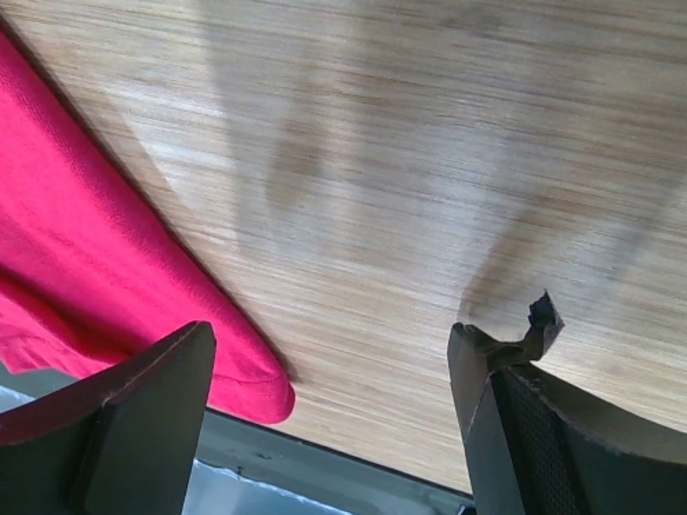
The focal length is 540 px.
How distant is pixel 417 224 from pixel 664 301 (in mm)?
58

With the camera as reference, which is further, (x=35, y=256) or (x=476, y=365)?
(x=35, y=256)

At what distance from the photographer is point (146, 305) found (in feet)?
0.678

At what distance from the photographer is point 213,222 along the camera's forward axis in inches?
6.12

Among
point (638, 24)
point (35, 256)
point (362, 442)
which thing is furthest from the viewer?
point (362, 442)

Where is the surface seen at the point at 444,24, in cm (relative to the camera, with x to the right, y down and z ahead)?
(1.6, -3.8, 8.8)

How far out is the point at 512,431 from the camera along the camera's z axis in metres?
0.097

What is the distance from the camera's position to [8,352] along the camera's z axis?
29.6cm

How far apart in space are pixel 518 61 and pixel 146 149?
0.094 m

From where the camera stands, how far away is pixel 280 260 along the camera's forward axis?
6.25 inches

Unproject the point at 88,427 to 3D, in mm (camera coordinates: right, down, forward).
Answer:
(-37, 25, 77)

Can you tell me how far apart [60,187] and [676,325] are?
0.167 m

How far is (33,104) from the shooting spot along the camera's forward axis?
0.129 meters

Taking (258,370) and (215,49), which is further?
(258,370)

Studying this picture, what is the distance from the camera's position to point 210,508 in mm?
560

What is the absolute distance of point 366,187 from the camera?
0.124m

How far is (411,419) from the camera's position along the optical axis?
0.220 meters

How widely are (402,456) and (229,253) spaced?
0.492 feet

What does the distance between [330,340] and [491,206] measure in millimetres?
90

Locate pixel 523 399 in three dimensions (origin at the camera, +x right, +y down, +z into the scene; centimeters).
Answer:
(3.1, 2.5, 9.3)

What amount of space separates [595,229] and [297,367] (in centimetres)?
13.6

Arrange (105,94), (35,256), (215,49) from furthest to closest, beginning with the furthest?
(35,256), (105,94), (215,49)
